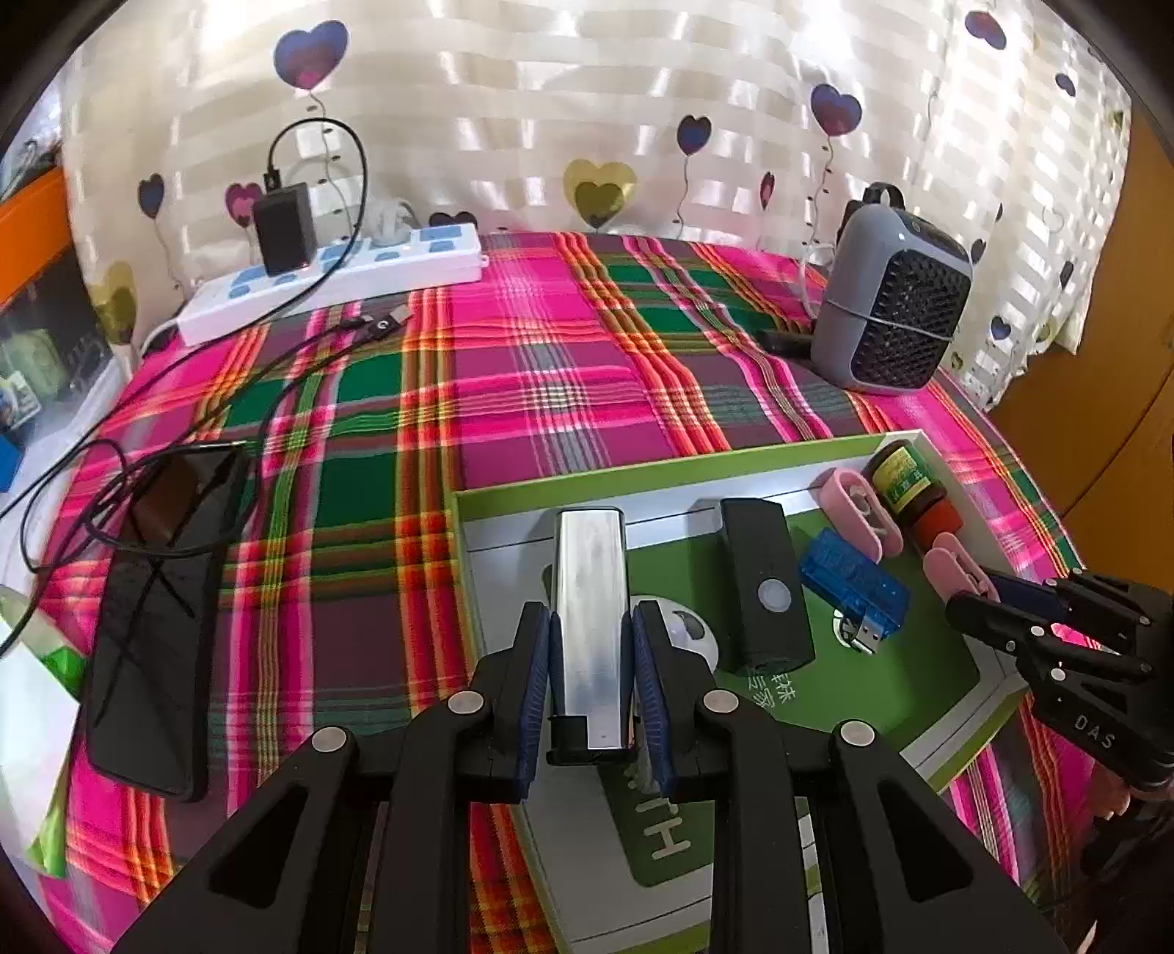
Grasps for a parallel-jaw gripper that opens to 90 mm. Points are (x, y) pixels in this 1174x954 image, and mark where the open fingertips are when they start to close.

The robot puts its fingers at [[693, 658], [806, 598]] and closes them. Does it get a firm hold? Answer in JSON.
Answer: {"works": true}

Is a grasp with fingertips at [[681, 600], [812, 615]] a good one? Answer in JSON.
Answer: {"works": true}

